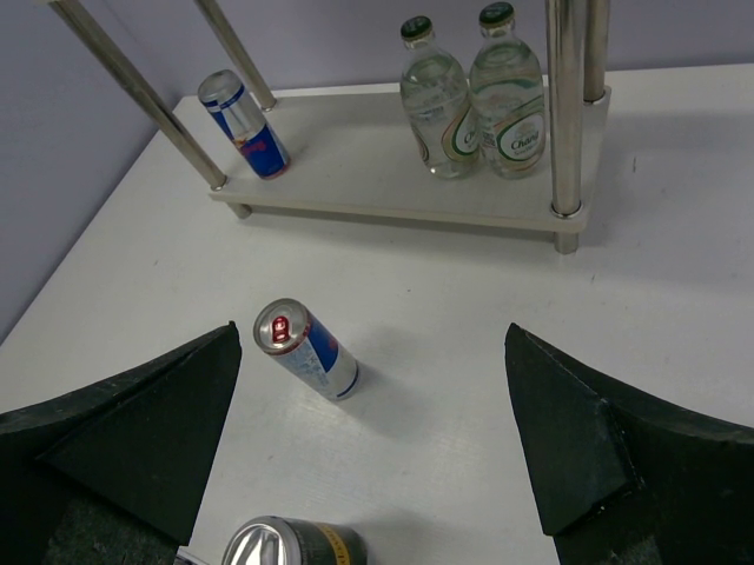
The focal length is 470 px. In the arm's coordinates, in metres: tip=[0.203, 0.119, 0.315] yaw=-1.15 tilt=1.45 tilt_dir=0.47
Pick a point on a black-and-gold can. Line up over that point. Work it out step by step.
Black-and-gold can: pixel (289, 544)
Where the gripper would land: (501, 483)
Error right in the picture ≈ -0.116 m
Error up in the picture ≈ -0.052 m
Picture right, in the arm's axes = (cos(yaw), sin(yaw)) = (cos(-1.15), sin(-1.15)) = (0.408, -0.913)
Picture up, in the arm's axes = (-sin(yaw), cos(yaw)) = (0.913, 0.408)
Move = error right × picture right + error up × picture up = -0.116 × (0.408, -0.913) + (-0.052) × (0.913, 0.408) = (-0.095, 0.085) m
Goal = tip + move = (0.203, 0.119) + (-0.095, 0.085) = (0.108, 0.204) m
Length of the move = √((-0.095)² + 0.085²) = 0.127 m
Lined up to begin with (within 0.02 m)? 0.127 ≥ 0.02, so no
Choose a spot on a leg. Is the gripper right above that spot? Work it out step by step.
Leg: pixel (567, 113)
Where the gripper would land: (501, 483)
Error right in the picture ≈ 0.100 m
Error up in the picture ≈ 0.224 m
Picture right, in the arm's axes = (cos(yaw), sin(yaw)) = (cos(-1.15), sin(-1.15)) = (0.408, -0.913)
Picture up, in the arm's axes = (-sin(yaw), cos(yaw)) = (0.913, 0.408)
Move = error right × picture right + error up × picture up = 0.100 × (0.408, -0.913) + 0.224 × (0.913, 0.408) = (0.245, 0.000) m
Goal = tip + move = (0.203, 0.119) + (0.245, 0.000) = (0.448, 0.119) m
Length of the move = √(0.245² + 0.000²) = 0.245 m
Lined up (within 0.02 m)? 0.245 ≥ 0.02, so no
